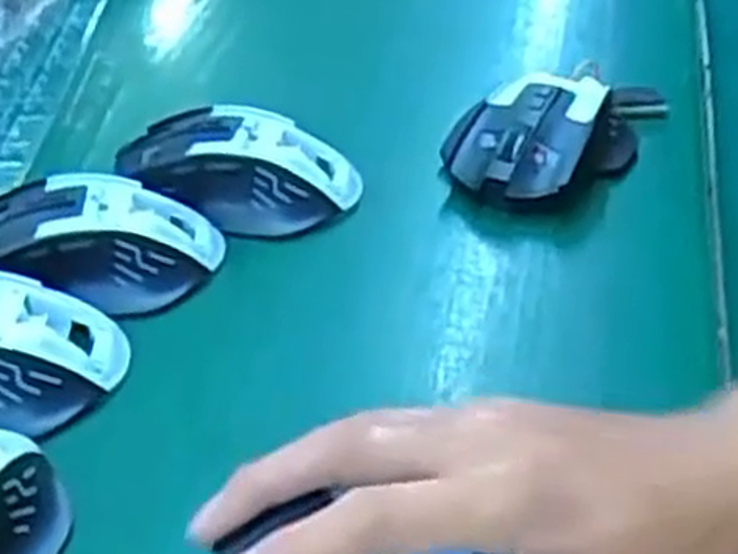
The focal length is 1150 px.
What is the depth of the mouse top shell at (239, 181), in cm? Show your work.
Edges: (155, 123), (333, 222)
True size ≈ 9.7 cm
Size in the image = √((333 - 155)² + (222 - 123)²) = 204 px
Distance from the camera = focal length · true size / size in the image = 1150 · 9.7 / 204 = 54.7 cm
